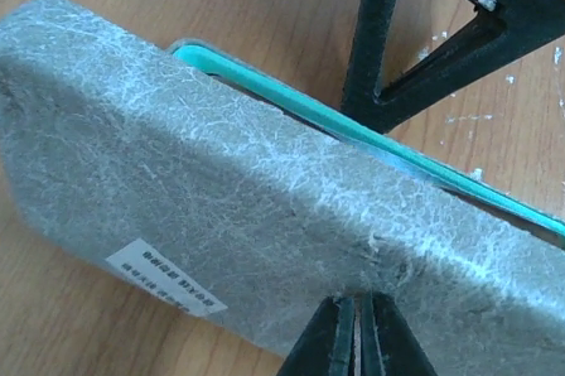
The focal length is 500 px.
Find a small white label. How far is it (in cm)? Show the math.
Position in the image: (140, 264)
Endpoints: (121, 248), (206, 315)
Apparent size = sqrt((206 - 121)**2 + (315 - 248)**2) = 108 px
Actual size ~ 2.8 cm
Distance = focal length * actual size / apparent size = 500 * 2.8 / 108 = 13.0 cm
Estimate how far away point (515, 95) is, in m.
0.214
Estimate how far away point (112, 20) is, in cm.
18.3
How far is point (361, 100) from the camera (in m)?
0.171
